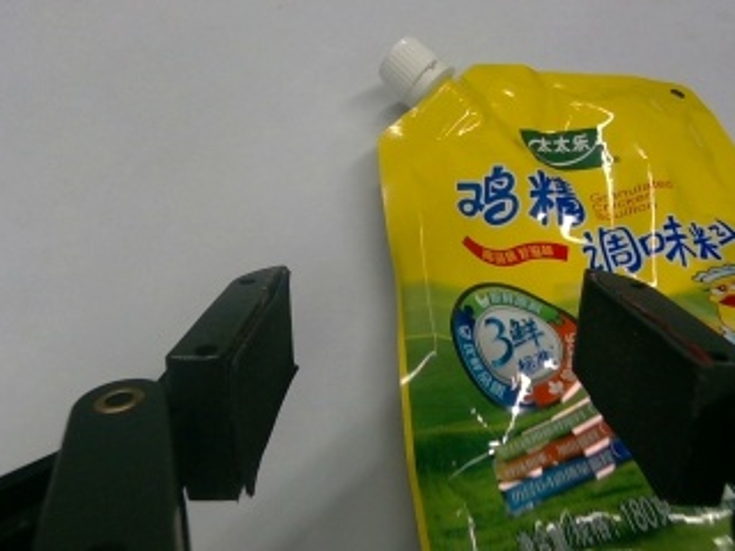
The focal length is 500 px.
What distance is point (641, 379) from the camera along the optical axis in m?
0.076

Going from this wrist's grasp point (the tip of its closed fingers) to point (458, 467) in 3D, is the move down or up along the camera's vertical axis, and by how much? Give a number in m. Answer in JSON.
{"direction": "down", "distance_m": 0.038}

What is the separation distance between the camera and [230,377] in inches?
2.71

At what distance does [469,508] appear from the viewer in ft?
0.365

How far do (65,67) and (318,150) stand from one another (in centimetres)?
10.7

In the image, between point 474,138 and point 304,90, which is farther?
point 304,90

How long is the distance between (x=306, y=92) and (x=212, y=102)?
0.119 feet

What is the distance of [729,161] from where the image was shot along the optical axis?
0.187 meters

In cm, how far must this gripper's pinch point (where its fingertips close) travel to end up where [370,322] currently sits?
4.2

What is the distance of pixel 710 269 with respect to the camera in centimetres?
15.7

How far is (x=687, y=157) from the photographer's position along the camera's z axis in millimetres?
184

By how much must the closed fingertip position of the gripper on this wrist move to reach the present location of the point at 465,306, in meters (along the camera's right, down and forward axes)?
(0.014, 0.001, 0.030)

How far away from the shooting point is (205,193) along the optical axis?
0.172 meters

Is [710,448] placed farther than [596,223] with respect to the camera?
No

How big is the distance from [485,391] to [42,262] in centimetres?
13.7

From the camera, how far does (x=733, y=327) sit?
0.137 meters

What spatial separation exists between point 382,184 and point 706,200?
0.392ft

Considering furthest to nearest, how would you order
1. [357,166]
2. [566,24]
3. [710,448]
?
[566,24], [357,166], [710,448]

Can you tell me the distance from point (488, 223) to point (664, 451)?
0.329ft

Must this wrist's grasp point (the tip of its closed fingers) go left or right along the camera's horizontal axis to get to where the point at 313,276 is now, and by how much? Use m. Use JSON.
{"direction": "left", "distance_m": 0.031}

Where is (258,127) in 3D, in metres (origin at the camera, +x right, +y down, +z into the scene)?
(-0.041, -0.056, 0.189)

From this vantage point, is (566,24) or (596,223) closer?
(596,223)

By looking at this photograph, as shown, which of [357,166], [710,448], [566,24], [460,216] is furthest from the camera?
[566,24]

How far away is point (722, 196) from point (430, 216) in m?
0.114

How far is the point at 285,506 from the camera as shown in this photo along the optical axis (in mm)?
126

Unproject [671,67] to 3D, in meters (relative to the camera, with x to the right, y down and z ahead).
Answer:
(0.140, -0.096, 0.223)

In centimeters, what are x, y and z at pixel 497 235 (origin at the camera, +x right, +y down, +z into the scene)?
(4.2, -1.3, 16.1)
